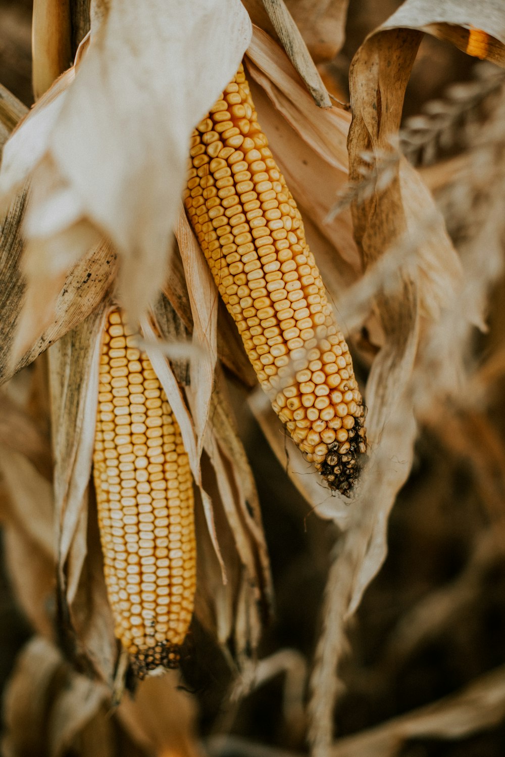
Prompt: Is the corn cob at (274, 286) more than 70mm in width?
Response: nope

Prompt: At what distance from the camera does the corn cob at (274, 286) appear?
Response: 29cm

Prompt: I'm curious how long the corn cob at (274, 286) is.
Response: 18cm

